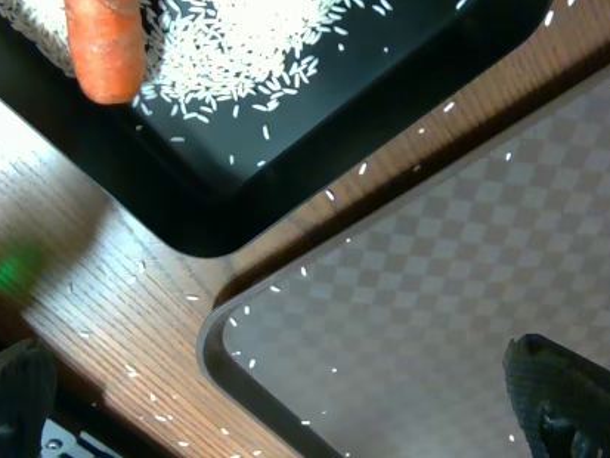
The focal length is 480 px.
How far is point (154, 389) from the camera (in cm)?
31.3
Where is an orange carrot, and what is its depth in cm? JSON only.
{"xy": [102, 2], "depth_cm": 17.5}
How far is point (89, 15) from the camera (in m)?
0.18
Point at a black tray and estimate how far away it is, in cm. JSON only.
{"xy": [207, 201], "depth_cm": 24.2}
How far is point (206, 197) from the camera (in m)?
0.24
